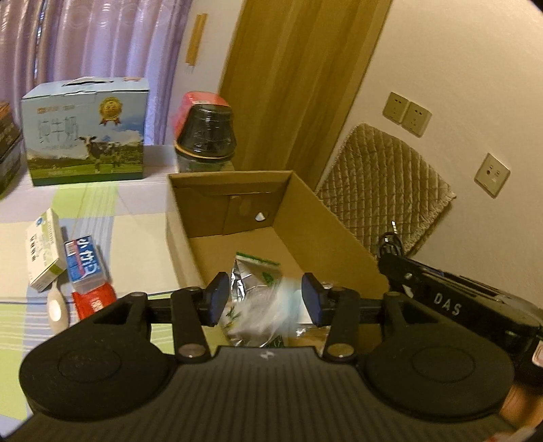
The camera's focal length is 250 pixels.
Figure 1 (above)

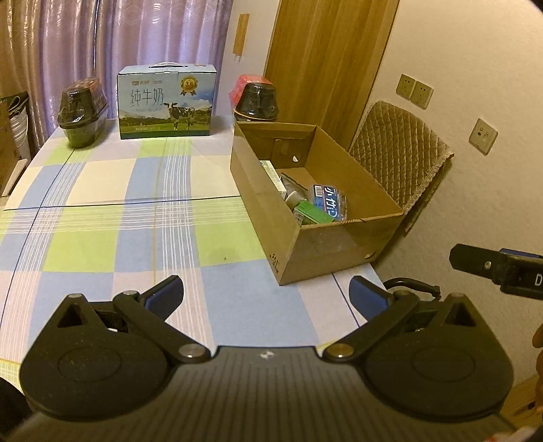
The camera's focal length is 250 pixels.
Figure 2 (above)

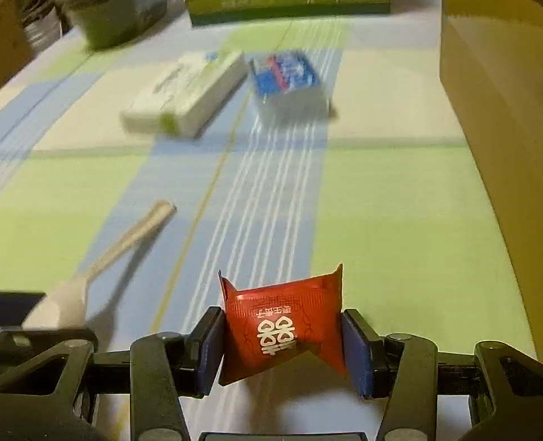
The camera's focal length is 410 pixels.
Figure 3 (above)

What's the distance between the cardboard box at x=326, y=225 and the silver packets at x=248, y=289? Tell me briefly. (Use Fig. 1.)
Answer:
About 146 millimetres apart.
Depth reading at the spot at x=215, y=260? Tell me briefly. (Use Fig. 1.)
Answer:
Close to 397 millimetres.
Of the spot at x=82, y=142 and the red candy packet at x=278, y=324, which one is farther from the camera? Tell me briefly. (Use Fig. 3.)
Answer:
The spot at x=82, y=142, by depth.
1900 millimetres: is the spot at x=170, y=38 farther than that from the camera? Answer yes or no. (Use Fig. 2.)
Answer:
No
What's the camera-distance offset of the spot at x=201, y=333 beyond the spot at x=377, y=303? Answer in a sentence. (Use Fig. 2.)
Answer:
That's about 202 millimetres.
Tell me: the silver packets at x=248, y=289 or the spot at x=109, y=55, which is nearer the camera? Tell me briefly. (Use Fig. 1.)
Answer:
The silver packets at x=248, y=289, I think.
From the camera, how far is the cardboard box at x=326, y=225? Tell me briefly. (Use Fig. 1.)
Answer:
About 367 millimetres from the camera.
